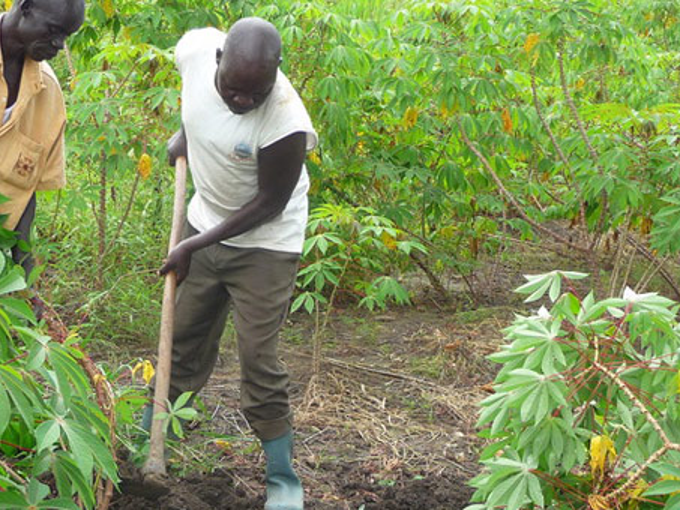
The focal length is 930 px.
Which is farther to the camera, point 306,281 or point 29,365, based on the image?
point 306,281

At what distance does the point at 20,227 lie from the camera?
255 cm

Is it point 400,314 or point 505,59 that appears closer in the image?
point 505,59

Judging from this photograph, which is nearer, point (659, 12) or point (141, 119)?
point (141, 119)

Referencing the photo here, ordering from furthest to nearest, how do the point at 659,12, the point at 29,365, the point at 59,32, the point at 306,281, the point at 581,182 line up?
the point at 659,12, the point at 581,182, the point at 306,281, the point at 59,32, the point at 29,365

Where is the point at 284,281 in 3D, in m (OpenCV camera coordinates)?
(-0.17, 0.08, 2.88)

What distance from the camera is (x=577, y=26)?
14.1 ft

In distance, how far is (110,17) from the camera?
4.21 meters

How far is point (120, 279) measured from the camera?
15.0ft

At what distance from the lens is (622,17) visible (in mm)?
5332

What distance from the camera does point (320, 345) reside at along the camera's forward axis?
178 inches

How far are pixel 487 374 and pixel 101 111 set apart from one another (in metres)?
2.12

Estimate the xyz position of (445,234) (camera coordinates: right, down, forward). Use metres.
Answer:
(0.58, -0.11, 5.31)

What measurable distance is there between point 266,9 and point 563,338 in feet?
7.72

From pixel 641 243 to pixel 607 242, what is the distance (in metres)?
0.24

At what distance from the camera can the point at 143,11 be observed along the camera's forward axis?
4222mm

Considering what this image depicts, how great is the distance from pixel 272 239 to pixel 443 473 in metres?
1.12

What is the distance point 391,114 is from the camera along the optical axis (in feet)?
15.9

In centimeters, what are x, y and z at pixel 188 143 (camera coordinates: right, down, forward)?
(-47, -35, 288)

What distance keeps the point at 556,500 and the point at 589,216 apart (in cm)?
282

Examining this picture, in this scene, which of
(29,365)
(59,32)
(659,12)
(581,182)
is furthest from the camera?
(659,12)

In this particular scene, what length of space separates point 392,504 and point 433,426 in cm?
84

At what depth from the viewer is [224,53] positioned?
2505mm
